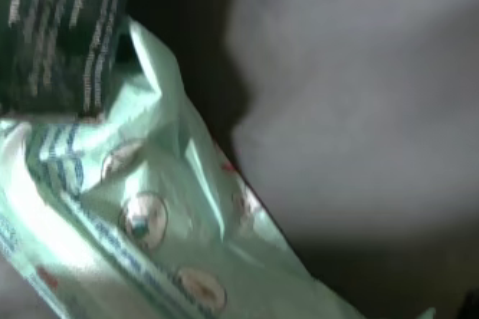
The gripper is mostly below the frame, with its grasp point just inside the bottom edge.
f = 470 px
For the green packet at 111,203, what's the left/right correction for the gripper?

left by 2.2cm

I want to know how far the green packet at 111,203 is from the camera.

~9.7cm

